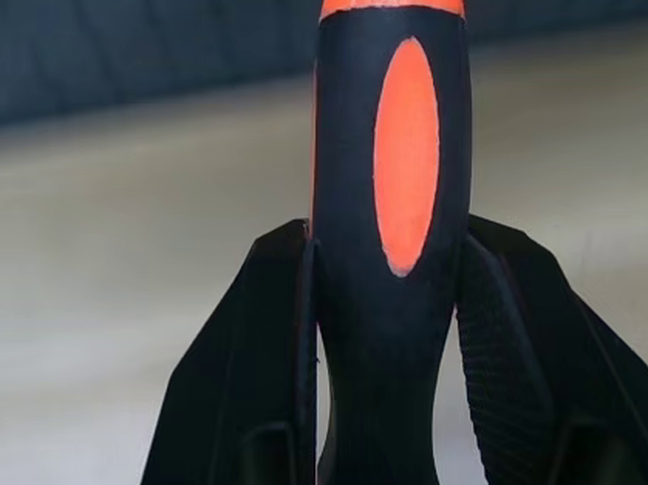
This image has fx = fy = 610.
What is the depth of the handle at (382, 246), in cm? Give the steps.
True span ≈ 2.0 cm
Edges: (318, 245), (458, 248)
Span in the image = √((458 − 318)² + (248 − 245)²) = 140 px
Depth = focal length × true span ÷ span in the image = 610 × 2.0 ÷ 140 = 8.7 cm
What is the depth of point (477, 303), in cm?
8.4
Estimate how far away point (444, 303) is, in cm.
8.8
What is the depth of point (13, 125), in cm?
27.2
